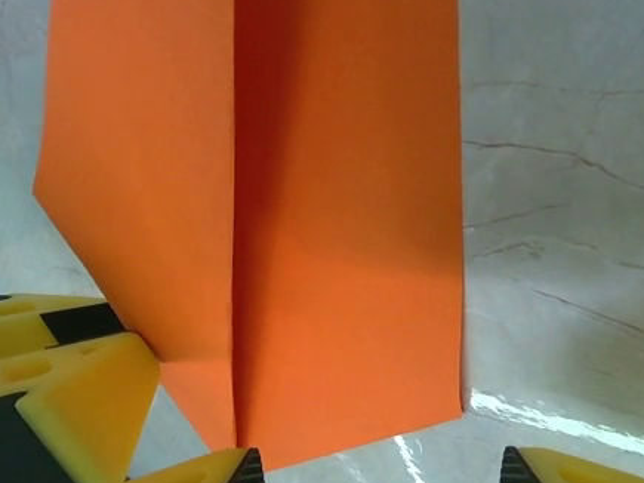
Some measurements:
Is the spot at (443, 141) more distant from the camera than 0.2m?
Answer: Nope
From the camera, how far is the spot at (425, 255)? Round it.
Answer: 0.10m
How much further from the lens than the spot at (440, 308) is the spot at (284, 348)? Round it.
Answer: 0.04m
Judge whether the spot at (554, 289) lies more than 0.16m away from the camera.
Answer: Nope
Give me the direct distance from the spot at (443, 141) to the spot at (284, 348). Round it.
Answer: 0.07m
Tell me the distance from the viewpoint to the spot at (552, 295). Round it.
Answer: 0.09m
